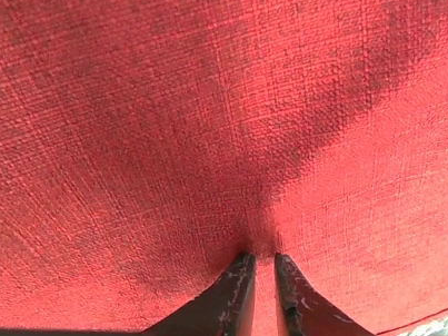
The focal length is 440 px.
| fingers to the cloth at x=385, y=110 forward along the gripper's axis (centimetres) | 1.9 |
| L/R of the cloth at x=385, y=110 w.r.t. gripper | right |
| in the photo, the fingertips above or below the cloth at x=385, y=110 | below |
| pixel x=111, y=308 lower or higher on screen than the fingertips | lower |
